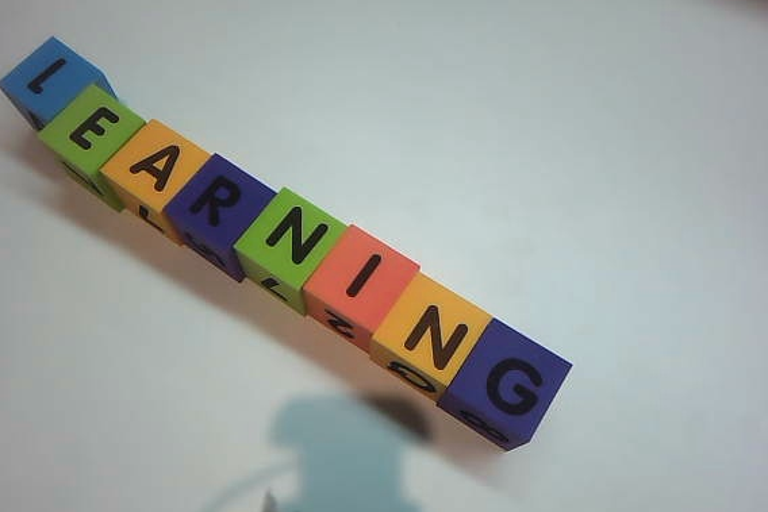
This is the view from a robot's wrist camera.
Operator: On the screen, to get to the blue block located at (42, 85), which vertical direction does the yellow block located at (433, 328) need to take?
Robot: up
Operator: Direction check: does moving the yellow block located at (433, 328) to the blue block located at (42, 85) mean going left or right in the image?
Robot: left
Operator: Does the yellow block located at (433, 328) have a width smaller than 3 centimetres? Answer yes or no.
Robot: no
